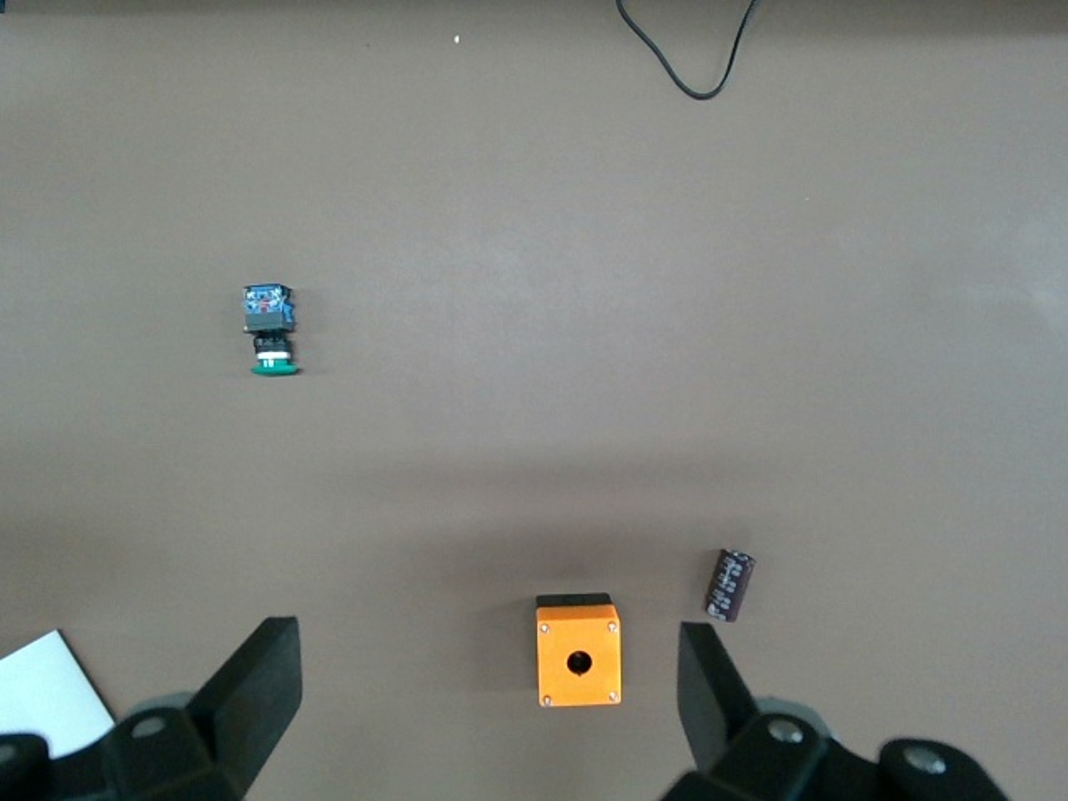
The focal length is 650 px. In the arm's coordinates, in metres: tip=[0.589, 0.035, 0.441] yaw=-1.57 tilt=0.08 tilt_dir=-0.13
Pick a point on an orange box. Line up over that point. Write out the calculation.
Orange box: pixel (579, 629)
Spot straight below the gripper: (518, 448)
Offset right in the picture ≈ 0.052 m
Offset up in the picture ≈ -0.154 m
Picture right, in the arm's axes = (cos(yaw), sin(yaw)) = (cos(-1.57), sin(-1.57)) = (0.001, -1.000)
Picture up, in the arm's axes = (-sin(yaw), cos(yaw)) = (1.000, 0.001)
Move = offset right × picture right + offset up × picture up = 0.052 × (0.001, -1.000) + (-0.154) × (1.000, 0.001) = (-0.154, -0.052) m
Goal = tip + move = (0.589, 0.035) + (-0.154, -0.052) = (0.435, -0.017) m
Distance to move = √((-0.154)² + (-0.052)²) = 0.163 m
Lined up before moving (within 0.02 m)? 0.163 ≥ 0.02, so no
